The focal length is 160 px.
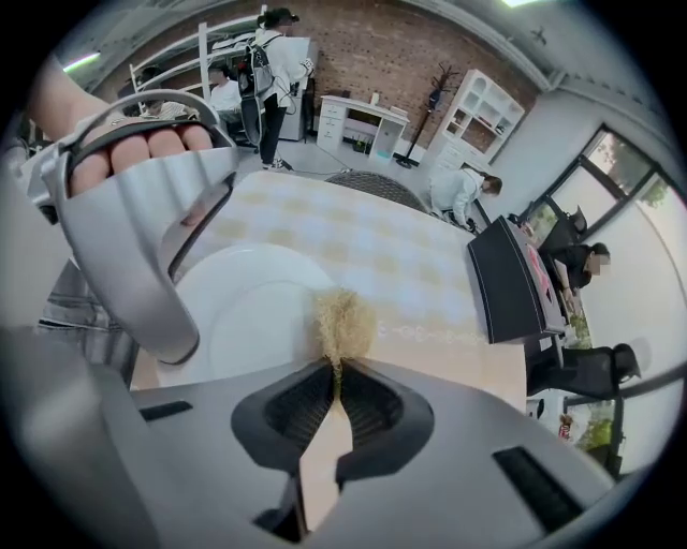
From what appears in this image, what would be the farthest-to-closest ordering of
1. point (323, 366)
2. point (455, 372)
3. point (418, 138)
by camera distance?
point (418, 138) → point (455, 372) → point (323, 366)

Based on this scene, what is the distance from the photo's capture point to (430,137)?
195.9cm

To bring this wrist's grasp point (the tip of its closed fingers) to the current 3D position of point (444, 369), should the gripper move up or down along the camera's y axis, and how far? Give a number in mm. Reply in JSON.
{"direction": "down", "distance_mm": 61}

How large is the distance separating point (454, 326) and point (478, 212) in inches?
132.46

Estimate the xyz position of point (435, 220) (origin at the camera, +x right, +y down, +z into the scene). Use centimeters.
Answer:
(20.2, -12.0, 30.2)

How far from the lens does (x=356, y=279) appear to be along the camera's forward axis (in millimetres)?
199

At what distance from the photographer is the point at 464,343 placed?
7.25 inches

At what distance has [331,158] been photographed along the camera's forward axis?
196.6 cm

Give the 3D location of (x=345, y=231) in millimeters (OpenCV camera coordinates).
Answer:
(9, -68, 233)

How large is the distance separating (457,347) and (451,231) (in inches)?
9.45

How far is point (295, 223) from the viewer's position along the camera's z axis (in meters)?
0.221

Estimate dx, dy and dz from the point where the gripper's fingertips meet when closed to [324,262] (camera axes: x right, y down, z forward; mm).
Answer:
(-11, -72, 94)

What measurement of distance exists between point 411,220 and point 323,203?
164 mm

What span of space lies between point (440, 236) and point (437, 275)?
10.0cm

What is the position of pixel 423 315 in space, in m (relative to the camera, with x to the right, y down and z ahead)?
(0.109, 0.050, 0.193)

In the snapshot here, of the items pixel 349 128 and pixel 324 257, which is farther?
pixel 349 128

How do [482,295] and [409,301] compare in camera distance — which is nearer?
[409,301]

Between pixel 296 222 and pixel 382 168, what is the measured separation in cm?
255.7

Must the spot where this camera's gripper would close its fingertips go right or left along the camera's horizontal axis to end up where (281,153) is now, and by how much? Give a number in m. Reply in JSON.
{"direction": "left", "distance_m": 0.759}

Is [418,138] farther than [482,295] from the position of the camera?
Yes

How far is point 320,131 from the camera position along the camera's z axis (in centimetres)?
190.9

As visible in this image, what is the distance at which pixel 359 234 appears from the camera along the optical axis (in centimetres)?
23.5

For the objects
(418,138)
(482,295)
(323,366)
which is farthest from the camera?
(418,138)

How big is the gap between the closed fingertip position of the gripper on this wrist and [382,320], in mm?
94

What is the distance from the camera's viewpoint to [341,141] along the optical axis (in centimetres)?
226.5

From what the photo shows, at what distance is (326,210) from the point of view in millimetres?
246

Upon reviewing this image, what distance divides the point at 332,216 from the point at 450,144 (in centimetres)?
274.6
